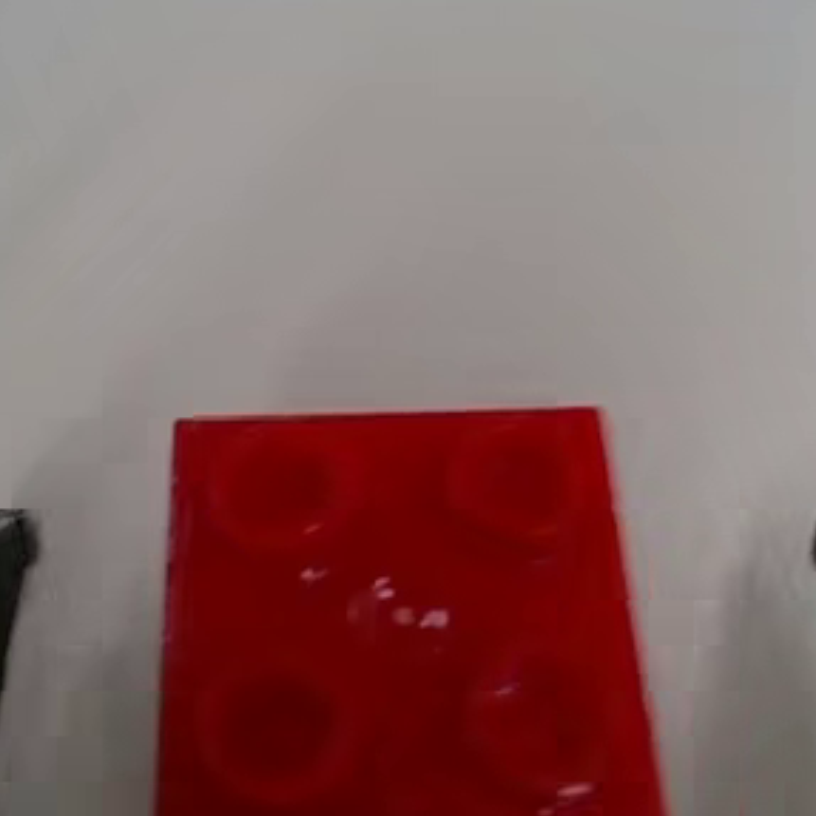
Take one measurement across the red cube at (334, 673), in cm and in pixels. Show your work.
Physical size ≈ 3.3 cm
Edges: (161, 678), (641, 665)
Size in the image = √((641 - 161)² + (678 - 665)²) = 480 px
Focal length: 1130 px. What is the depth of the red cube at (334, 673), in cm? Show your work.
Depth = focal length × physical size / size in the image = 1130 × 3.3 / 480 = 7.8 cm
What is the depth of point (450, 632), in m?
0.078
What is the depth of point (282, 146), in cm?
14.7
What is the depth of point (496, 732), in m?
0.074
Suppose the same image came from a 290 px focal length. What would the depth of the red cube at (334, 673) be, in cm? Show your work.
Depth = focal length × physical size / size in the image = 290 × 3.3 / 480 = 2.0 cm
